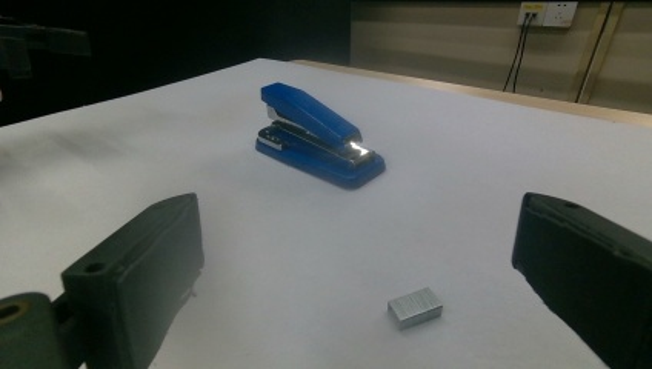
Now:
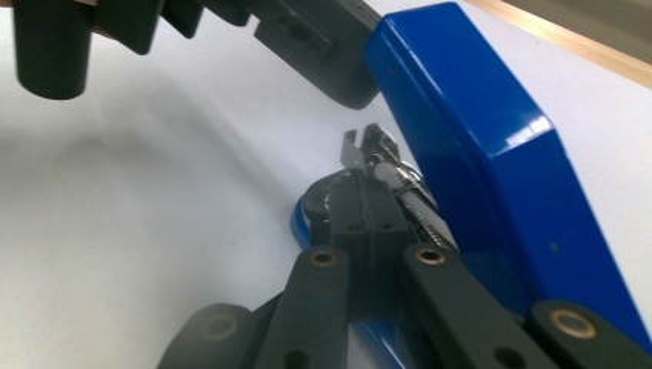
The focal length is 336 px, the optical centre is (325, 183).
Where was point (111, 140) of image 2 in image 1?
[167, 145]
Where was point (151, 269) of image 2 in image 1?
[204, 168]
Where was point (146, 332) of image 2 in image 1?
[210, 179]
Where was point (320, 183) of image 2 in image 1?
[263, 129]
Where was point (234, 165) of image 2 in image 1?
[227, 141]
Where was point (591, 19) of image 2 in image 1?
[449, 75]
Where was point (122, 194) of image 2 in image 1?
[182, 156]
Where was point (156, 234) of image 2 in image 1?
[202, 161]
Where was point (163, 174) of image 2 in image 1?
[197, 149]
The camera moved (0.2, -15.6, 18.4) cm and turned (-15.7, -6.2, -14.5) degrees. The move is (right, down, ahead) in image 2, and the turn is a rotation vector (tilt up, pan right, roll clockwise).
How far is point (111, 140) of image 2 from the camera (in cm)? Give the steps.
Match in image 1: (167, 145)
Lens distortion: small
Corrected for the turn = (167, 145) rotated by (15.7, 6.2, 14.5) degrees = (225, 14)
Parallax in y = 14 - 140 = -126 px
Pixels from centre = 14 - 183 = -169 px
Depth = (focal length * move down - pixels from centre * move ahead) / parallax = (336 * (-15.6) - (-169) * 18.4) / (-126) = (-5241.6 - (-3109.6)) / (-126) = -2132 / (-126) = 16.9 cm
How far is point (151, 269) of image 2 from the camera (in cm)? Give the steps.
Match in image 1: (204, 168)
Lens distortion: small
Corrected for the turn = (204, 168) rotated by (15.7, 6.2, 14.5) degrees = (257, 48)
Parallax in y = 48 - 269 = -221 px
Pixels from centre = 48 - 183 = -135 px
Depth = (focal length * move down - pixels from centre * move ahead) / parallax = (336 * (-15.6) - (-135) * 18.4) / (-221) = (-5241.6 - (-2484)) / (-221) = -2757.6 / (-221) = 12.5 cm
